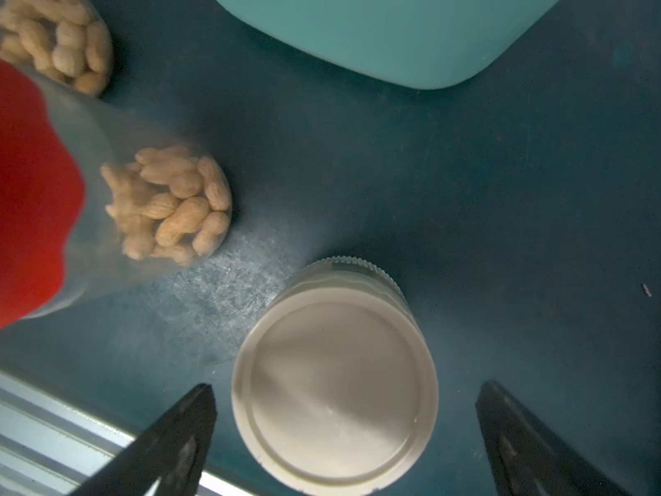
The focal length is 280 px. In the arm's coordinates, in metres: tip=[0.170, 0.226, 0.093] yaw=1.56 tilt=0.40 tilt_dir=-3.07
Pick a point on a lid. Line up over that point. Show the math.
Lid: at (336, 398)
Where the gripper would land: (346, 385)
Gap right in the picture ≈ -0.004 m
Gap up in the picture ≈ -0.005 m
Picture right, in the arm's axes = (cos(yaw), sin(yaw)) = (cos(1.56), sin(1.56)) = (0.011, 1.000)
Picture up, in the arm's axes = (-sin(yaw), cos(yaw)) = (-1.000, 0.011)
Move = gap right · picture right + gap up · picture up = -0.004 · (0.011, 1.000) + (-0.005) · (-1.000, 0.011) = (0.005, -0.004) m
Target = tip + move = (0.170, 0.226) + (0.005, -0.004) = (0.175, 0.222) m
Distance to move = √(0.005² + (-0.004)²) = 0.006 m
Lined up before the move (within 0.02 m)? 0.006 < 0.02, so yes
